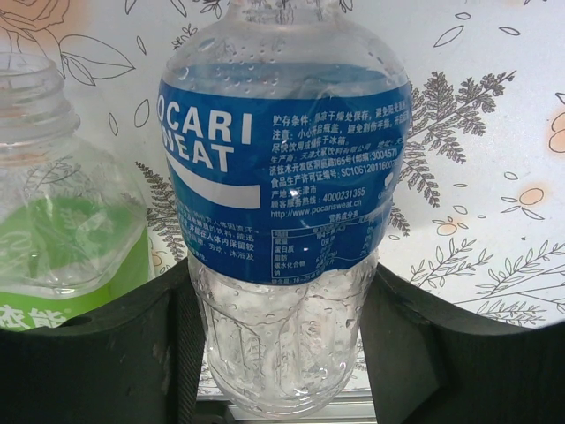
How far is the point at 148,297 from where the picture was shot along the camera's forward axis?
92mm

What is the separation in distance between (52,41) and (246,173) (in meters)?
0.099

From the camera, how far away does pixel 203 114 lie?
0.071 metres

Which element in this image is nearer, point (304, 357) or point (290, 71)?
point (290, 71)

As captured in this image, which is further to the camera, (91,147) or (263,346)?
(91,147)

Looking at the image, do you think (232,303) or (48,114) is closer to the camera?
(232,303)

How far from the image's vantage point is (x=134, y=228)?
0.149 metres

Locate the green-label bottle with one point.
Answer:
(61,230)

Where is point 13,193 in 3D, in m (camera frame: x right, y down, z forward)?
(-0.122, -0.009, 0.157)

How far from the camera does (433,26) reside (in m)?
0.108

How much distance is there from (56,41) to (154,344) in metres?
0.109

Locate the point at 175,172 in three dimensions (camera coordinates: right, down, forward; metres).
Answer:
(-0.025, -0.010, 0.083)

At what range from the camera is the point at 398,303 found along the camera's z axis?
0.086 metres

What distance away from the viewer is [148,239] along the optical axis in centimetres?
16.5

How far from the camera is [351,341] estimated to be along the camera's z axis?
0.134 meters

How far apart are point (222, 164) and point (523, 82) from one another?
4.25 inches

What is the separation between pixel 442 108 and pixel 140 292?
0.116m

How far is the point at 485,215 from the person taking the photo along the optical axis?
0.145m

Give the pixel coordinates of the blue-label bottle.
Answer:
[282, 177]
